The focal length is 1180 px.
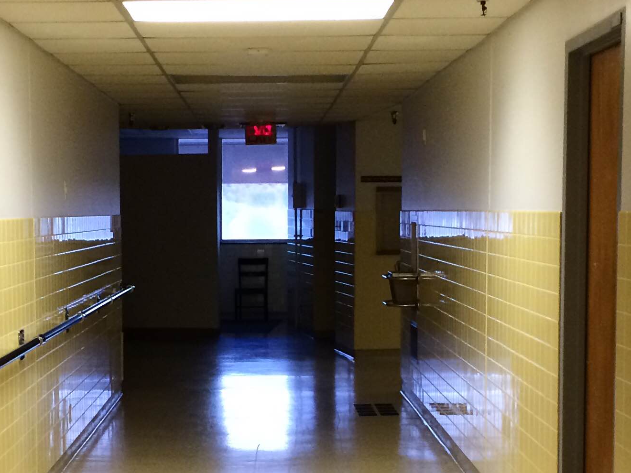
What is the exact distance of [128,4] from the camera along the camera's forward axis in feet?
18.3

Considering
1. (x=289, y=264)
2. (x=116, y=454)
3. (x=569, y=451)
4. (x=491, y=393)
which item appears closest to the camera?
(x=569, y=451)

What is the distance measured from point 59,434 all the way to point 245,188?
36.9ft

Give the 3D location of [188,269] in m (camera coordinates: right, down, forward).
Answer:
(-1.69, 0.44, 15.60)

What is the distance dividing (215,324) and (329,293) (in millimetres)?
1695

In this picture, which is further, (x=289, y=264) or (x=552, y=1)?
(x=289, y=264)

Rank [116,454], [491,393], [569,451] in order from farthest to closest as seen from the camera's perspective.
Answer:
[116,454] > [491,393] > [569,451]

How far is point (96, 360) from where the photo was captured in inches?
356

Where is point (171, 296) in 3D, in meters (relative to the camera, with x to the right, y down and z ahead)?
(-1.91, 0.80, 15.62)

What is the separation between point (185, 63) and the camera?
7.98 meters

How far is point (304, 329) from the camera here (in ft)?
52.4

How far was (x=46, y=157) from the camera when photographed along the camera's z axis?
275 inches

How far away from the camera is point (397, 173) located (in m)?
12.7

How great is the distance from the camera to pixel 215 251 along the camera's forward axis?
1556 cm

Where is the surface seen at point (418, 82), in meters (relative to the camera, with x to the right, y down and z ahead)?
(0.76, -1.15, 9.09)

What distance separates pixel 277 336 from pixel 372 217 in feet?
11.0

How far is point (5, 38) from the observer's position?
19.7 feet

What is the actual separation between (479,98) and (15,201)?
2.72 meters

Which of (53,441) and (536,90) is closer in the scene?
(536,90)

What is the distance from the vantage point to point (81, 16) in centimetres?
585

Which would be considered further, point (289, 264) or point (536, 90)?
point (289, 264)

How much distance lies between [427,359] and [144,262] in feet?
24.2

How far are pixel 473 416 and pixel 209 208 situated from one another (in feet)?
29.2
